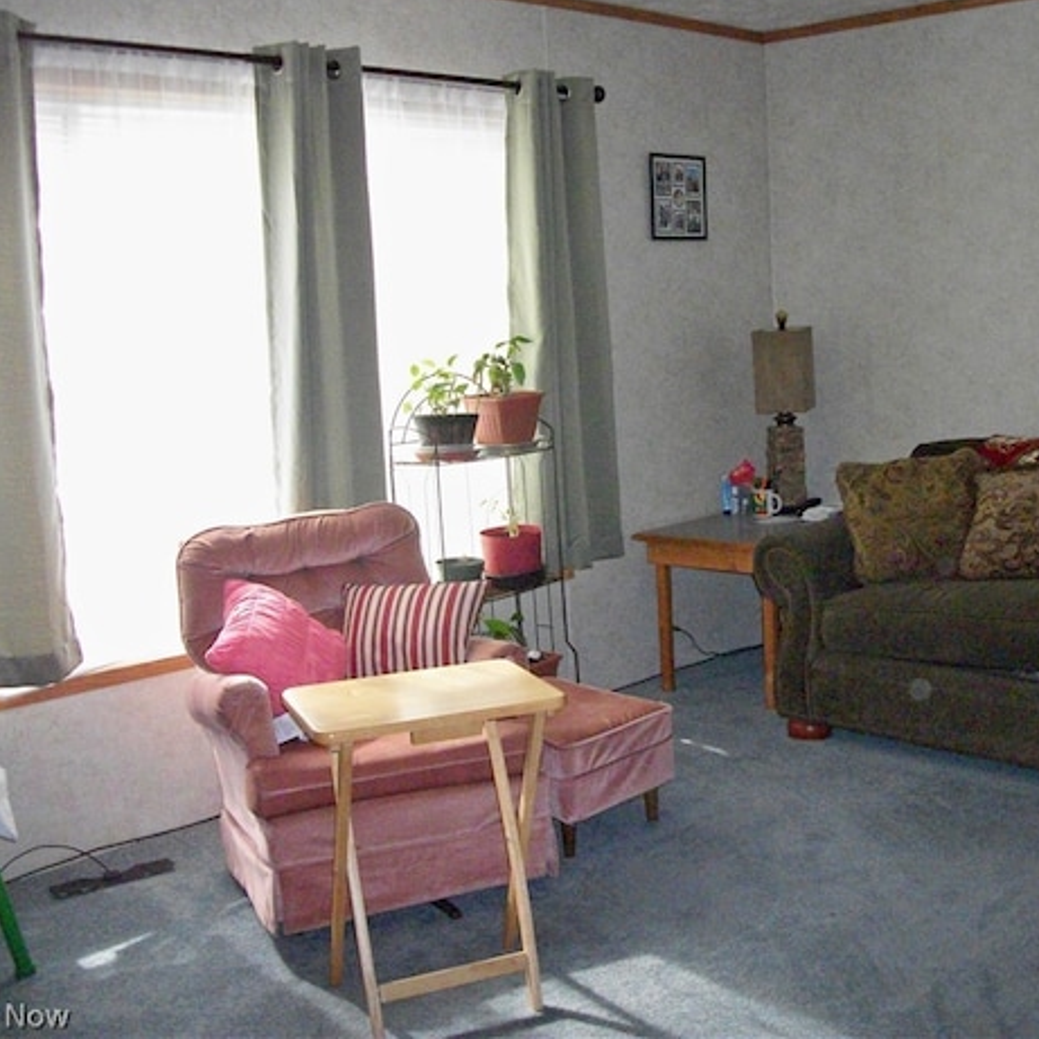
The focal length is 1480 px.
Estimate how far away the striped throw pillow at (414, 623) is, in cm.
388.3
